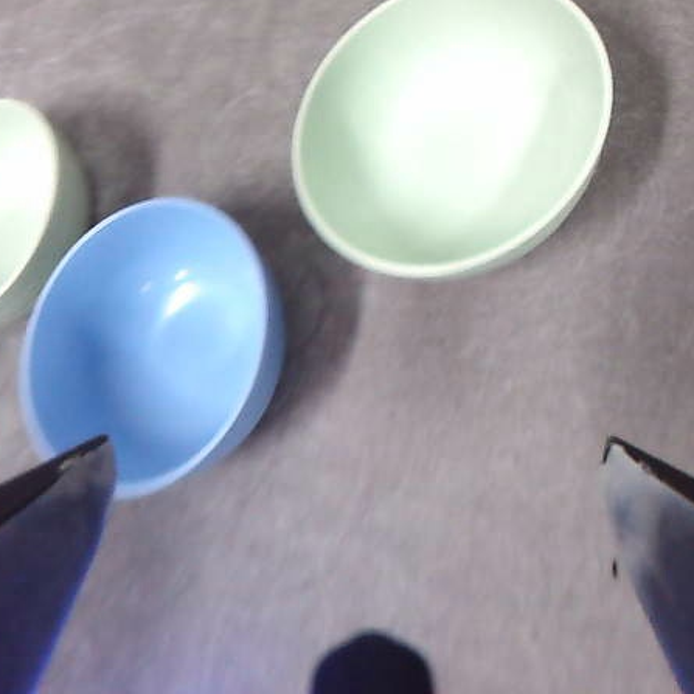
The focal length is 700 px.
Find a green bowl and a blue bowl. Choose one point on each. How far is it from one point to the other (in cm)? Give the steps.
Green bowl: at (454, 115), depth: about 34.6 cm
Blue bowl: at (154, 351), depth: about 37.8 cm
Difference across the image: about 19.7 cm
Depth difference = 37.8 - 34.6 = 3.2 cm
Straight-line distance = sqrt(difference across the image^2 + depth difference^2) = sqrt(19.7^2 + 3.2^2) = 20.0 cm
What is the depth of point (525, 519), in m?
0.289
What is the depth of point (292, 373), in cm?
35.1
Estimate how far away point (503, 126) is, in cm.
33.5
